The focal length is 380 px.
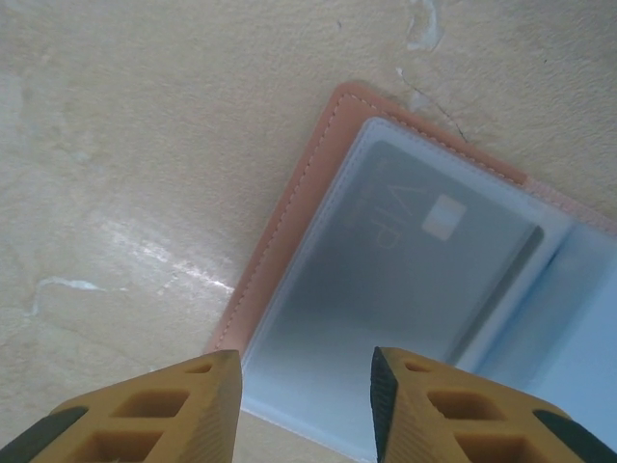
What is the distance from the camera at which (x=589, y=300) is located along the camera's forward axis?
106 mm

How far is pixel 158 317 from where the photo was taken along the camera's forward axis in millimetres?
126

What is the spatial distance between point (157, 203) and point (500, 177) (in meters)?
0.101

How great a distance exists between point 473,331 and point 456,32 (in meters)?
0.083

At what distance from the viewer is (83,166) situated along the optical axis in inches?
4.58

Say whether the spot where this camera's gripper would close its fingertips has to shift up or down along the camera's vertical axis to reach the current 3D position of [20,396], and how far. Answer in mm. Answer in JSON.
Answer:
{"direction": "down", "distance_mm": 27}

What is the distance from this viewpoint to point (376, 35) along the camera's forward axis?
0.102m

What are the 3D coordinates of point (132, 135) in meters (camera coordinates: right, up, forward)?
(-0.052, 0.028, 0.113)

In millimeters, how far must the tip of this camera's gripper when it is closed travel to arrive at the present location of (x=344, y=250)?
34

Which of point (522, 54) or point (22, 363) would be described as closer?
point (522, 54)

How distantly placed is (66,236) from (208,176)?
52 millimetres

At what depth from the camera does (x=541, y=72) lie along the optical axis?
0.332 ft

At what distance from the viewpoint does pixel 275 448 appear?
0.133m

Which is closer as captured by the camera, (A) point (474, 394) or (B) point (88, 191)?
(A) point (474, 394)

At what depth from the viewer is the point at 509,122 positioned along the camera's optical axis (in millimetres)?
104

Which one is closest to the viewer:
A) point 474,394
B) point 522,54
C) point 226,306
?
point 474,394

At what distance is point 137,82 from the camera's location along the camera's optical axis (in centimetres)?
11.0

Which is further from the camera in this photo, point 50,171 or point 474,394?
point 50,171

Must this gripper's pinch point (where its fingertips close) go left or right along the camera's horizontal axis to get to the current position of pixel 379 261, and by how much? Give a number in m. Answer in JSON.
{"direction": "right", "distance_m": 0.020}

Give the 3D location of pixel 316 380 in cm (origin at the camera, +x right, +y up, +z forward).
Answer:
(0.3, -4.7, 11.8)

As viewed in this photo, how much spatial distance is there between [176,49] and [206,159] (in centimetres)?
3.2

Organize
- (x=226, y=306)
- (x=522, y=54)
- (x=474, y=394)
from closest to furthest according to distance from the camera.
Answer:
(x=474, y=394), (x=522, y=54), (x=226, y=306)

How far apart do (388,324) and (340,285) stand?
0.060 ft

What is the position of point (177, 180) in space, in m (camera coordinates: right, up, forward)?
(-0.039, 0.015, 0.115)

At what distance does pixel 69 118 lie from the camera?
113 mm

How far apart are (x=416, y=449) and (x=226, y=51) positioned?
10.5 centimetres

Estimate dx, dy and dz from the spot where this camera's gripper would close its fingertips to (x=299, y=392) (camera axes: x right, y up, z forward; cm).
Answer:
(-0.3, -1.7, 2.5)
